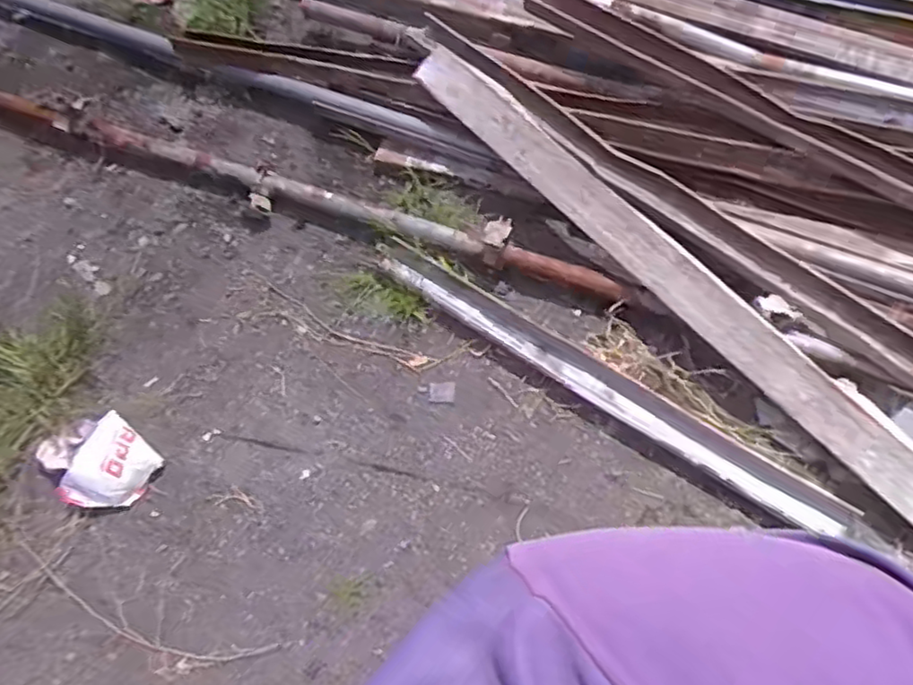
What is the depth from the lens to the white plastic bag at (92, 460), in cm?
141.3
